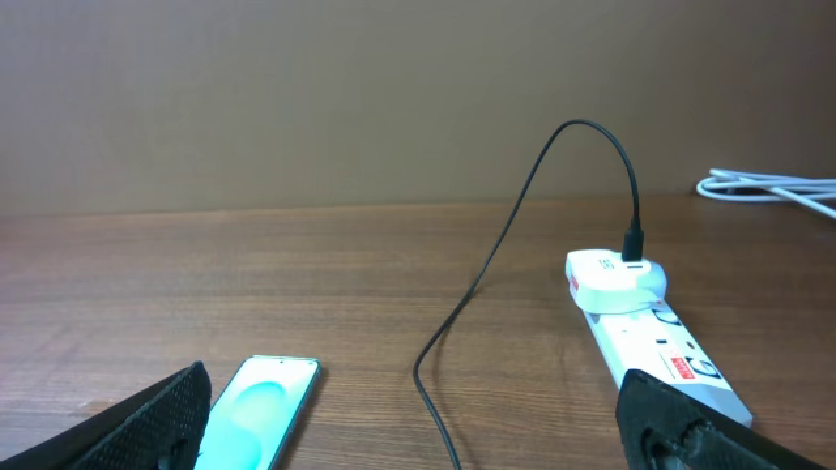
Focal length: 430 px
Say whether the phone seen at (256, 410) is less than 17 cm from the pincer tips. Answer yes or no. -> No.
